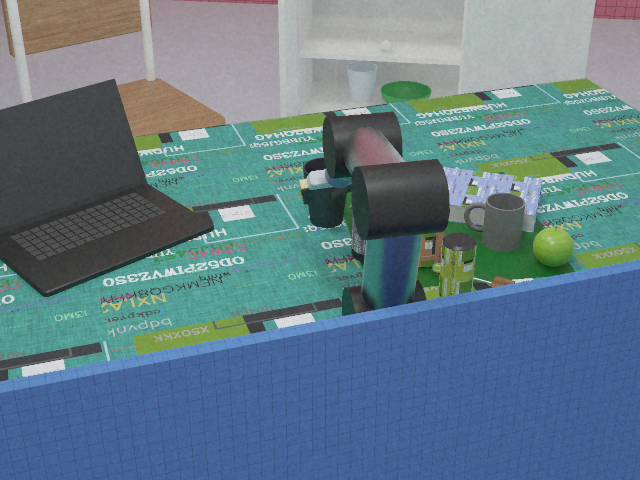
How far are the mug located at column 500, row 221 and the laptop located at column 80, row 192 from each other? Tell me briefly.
~79 centimeters
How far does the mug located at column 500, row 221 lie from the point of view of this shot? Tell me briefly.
171 centimeters, roughly.
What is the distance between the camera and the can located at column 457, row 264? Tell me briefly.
The can located at column 457, row 264 sits about 150 centimeters away.
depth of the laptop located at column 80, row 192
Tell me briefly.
187 centimeters or so.
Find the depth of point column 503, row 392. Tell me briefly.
It's about 126 centimeters away.
